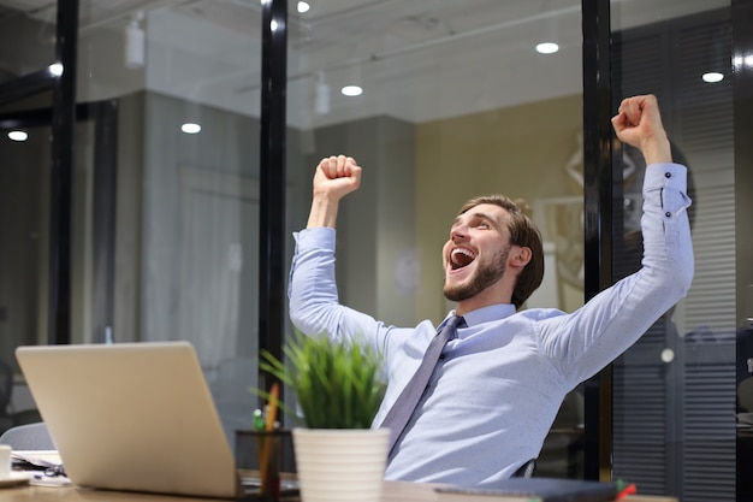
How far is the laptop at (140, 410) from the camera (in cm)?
172.3
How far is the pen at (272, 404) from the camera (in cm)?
150.5
